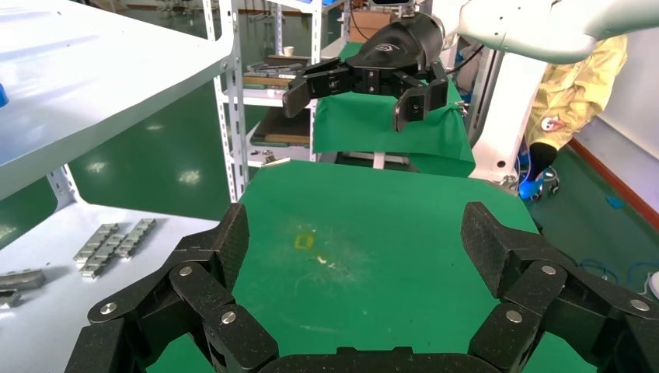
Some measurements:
Comparing how far point x=416, y=153 and the bare cloth near x=364, y=233 are from the camera, the nearer is the bare cloth near x=364, y=233.
From where the picture was taken, point x=68, y=305 is about 58 cm away.
Measured from the camera, point x=53, y=243 is 71 cm away.
